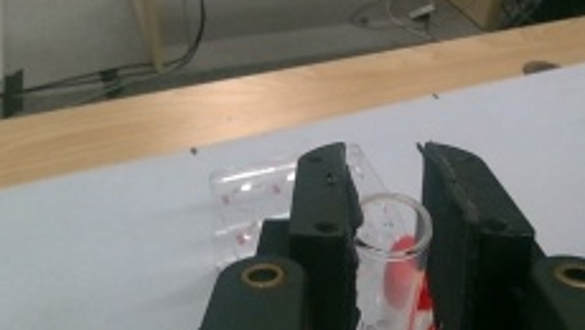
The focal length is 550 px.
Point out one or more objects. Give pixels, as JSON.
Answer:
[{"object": "clear open-topped tube", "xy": [380, 300]}]

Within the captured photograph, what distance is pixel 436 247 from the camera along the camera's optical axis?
0.10 m

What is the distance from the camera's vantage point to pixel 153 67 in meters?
1.69

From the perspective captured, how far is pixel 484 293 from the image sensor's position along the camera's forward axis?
80 mm

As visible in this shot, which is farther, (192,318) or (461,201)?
(192,318)

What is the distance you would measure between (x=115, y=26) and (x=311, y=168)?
6.286 ft

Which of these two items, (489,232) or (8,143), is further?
(8,143)

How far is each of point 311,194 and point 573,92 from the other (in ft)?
1.46

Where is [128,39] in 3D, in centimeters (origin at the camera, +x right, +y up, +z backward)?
(-51.9, 40.0, -180.7)

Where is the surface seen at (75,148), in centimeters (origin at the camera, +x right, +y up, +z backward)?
(-15.7, 1.2, -41.2)

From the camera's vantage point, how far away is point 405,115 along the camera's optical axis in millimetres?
425

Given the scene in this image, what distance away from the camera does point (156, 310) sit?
0.954ft

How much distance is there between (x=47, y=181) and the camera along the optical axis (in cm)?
35.8

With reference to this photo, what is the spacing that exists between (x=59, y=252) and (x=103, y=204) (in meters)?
0.04

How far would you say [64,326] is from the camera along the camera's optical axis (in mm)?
283

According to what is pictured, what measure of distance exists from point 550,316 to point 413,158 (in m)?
0.33

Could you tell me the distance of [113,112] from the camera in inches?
17.55

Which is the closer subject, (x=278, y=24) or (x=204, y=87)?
(x=204, y=87)
